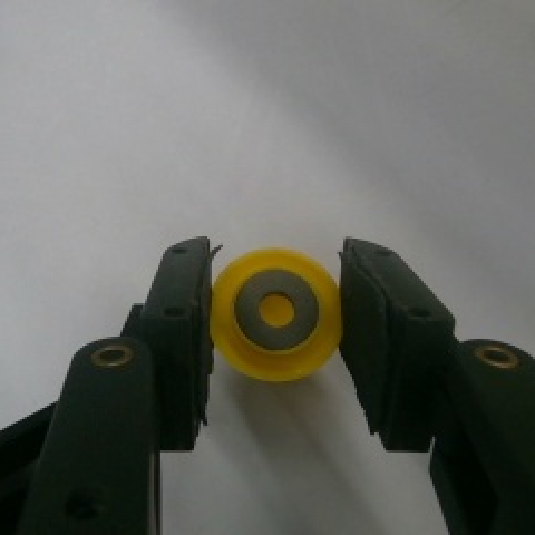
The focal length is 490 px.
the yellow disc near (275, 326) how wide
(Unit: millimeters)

23 mm

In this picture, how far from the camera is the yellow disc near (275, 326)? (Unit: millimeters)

86 mm

